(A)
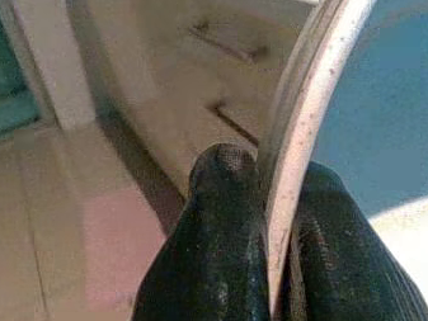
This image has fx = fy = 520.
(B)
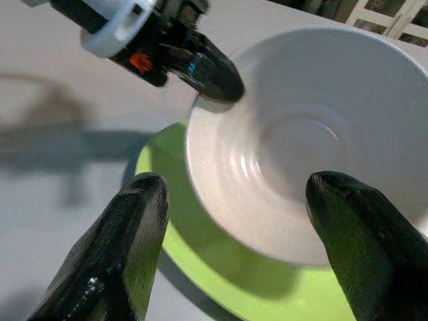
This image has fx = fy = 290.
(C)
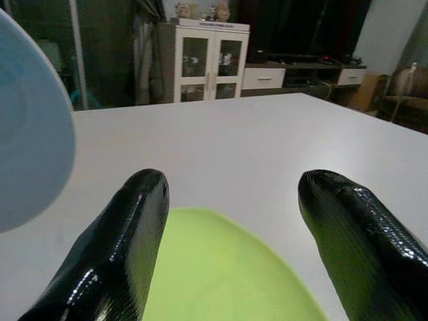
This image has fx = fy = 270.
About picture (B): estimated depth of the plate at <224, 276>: 177 mm
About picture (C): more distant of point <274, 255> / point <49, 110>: point <274, 255>
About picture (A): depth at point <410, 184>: 145 mm
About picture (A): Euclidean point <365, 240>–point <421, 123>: 82 mm
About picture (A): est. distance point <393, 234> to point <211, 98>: 708 mm
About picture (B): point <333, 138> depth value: 209 mm
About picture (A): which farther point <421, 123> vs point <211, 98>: point <211, 98>
